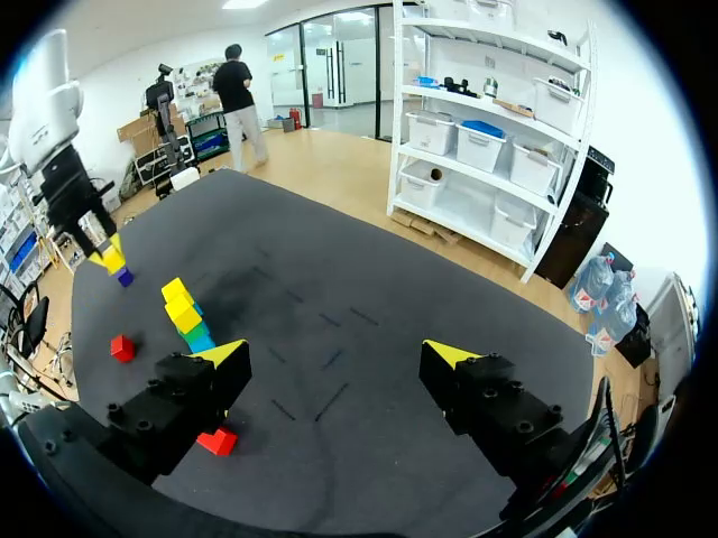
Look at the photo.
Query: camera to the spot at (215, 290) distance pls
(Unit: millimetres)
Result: I'd say 352 mm.
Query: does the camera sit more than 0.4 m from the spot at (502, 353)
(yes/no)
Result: no
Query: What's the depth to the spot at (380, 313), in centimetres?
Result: The spot at (380, 313) sits about 32.2 cm away.
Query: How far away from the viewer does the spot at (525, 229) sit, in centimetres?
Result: The depth is 110.7 cm.
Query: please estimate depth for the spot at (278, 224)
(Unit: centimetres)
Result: The camera is 47.5 cm from the spot at (278, 224).
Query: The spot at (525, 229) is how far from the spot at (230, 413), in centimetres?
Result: Straight line: 155.3 cm.
